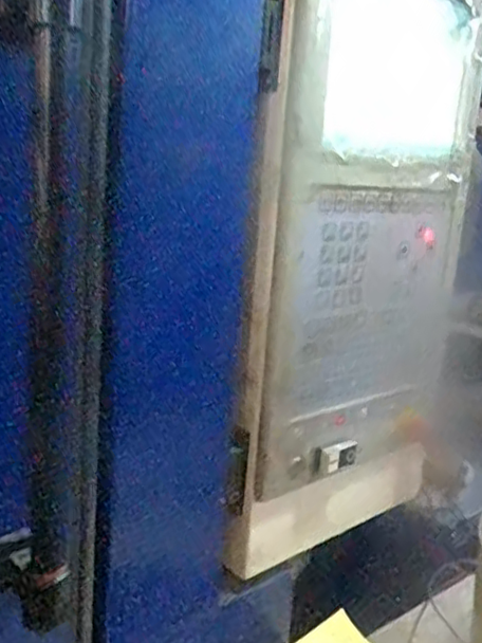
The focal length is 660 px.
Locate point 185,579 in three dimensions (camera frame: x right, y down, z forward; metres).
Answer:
(-0.059, 0.276, 0.731)

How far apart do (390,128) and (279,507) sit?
47.0 centimetres

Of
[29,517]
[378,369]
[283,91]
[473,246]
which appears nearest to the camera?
[29,517]

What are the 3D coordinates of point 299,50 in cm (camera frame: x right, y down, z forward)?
(6.1, -28.4, 68.3)

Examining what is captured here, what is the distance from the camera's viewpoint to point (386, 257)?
814 mm

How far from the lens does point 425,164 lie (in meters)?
0.827

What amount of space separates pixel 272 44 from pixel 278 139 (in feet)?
0.315

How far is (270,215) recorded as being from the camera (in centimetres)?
70.6

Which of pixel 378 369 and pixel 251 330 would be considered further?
pixel 378 369

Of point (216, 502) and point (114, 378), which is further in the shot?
point (216, 502)

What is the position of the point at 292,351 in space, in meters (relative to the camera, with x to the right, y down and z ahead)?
(0.056, 0.033, 0.727)

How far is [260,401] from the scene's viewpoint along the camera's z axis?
73.2cm

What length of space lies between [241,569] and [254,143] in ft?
1.557

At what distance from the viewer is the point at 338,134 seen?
71.7 centimetres

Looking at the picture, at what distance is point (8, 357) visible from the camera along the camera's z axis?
0.465m

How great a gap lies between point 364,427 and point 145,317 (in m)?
0.356

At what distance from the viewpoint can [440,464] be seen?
1.241 metres

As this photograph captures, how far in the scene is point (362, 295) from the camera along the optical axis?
796 mm

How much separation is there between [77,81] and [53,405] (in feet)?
0.856

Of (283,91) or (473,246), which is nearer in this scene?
(283,91)

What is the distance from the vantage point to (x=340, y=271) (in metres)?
0.762

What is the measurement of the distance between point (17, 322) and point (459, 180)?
638mm

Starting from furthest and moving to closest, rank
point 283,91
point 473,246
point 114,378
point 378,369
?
point 473,246 > point 378,369 > point 283,91 > point 114,378
